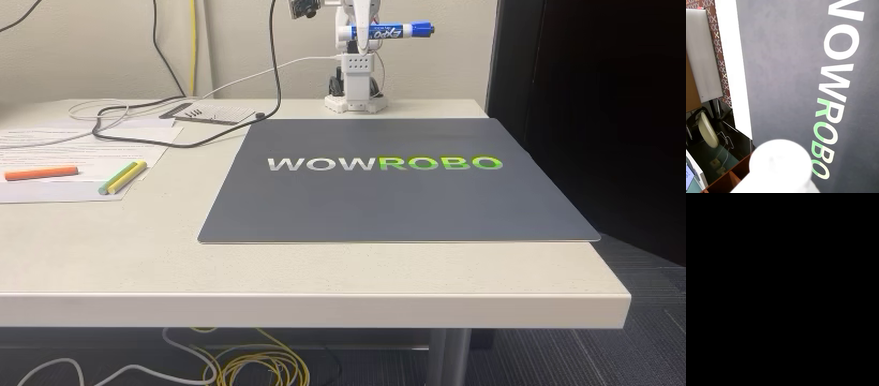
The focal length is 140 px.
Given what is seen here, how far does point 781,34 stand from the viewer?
8.70 inches

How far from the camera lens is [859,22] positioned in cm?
15.3

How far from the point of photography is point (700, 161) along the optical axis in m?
2.32

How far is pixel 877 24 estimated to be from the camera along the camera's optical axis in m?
0.14

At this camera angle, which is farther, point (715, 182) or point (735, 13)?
point (715, 182)

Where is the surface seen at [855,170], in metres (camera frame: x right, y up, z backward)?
(0.111, -0.112, -0.214)

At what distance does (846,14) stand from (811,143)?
20.0 cm

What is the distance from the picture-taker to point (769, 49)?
247mm

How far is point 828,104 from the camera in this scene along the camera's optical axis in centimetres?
20.7

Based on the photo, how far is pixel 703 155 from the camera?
2.44 m

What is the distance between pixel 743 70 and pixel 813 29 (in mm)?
187

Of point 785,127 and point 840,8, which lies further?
point 785,127

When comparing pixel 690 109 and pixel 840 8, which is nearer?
pixel 840 8

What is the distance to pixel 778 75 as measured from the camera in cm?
25.3

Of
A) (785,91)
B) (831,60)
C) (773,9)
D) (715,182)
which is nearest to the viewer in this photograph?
(831,60)

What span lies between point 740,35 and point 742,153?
236.6 cm

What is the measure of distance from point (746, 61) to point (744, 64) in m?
0.01

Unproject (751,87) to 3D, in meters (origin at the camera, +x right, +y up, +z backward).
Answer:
(-0.071, 0.021, -0.319)

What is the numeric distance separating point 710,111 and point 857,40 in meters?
2.90

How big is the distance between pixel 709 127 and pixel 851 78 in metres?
1.94

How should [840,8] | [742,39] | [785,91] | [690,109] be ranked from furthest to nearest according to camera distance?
[690,109] > [742,39] > [785,91] > [840,8]

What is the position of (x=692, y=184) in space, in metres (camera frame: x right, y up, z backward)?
(-1.364, -1.336, -2.038)

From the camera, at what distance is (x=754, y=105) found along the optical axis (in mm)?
333
